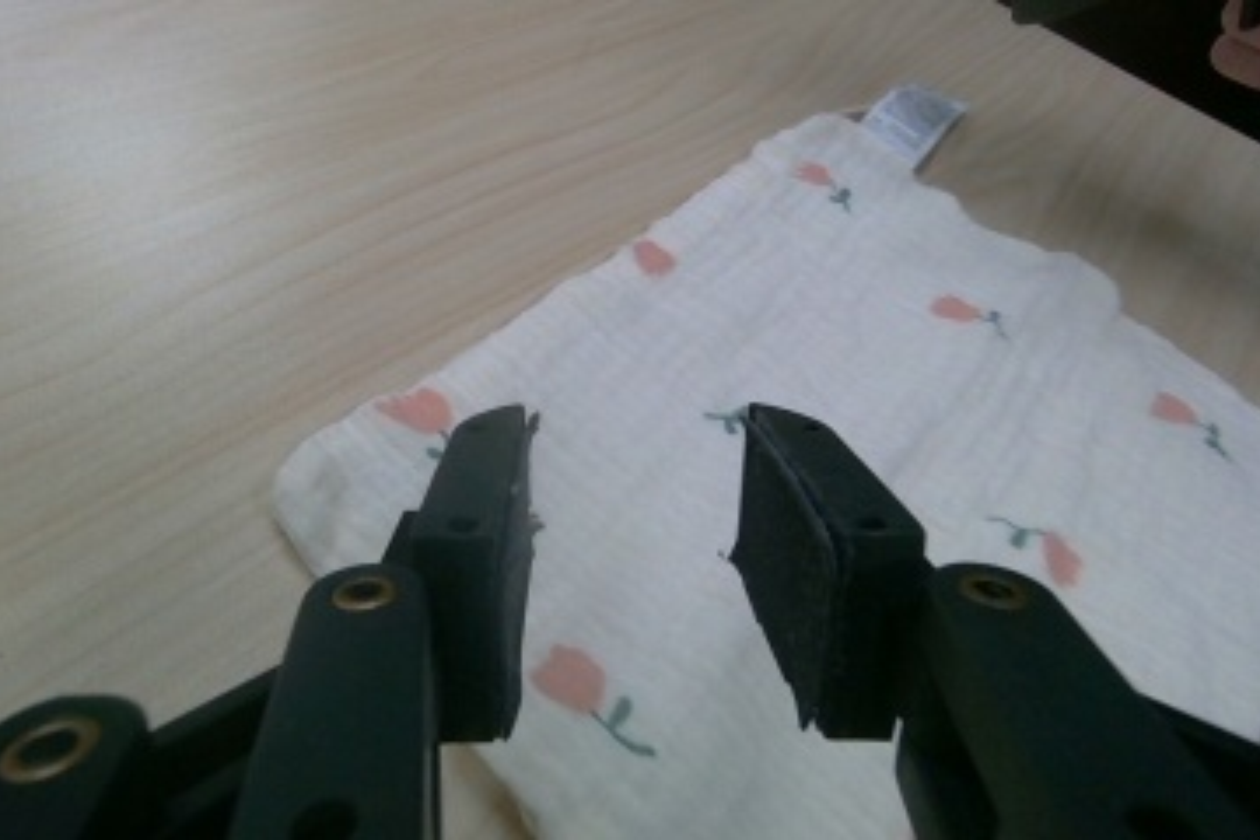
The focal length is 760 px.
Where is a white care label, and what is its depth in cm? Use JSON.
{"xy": [911, 117], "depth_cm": 34.3}
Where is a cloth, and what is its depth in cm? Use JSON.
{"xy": [817, 295], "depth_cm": 25.1}
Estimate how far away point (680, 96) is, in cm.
31.0
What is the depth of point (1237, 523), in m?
0.228
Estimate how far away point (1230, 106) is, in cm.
45.3
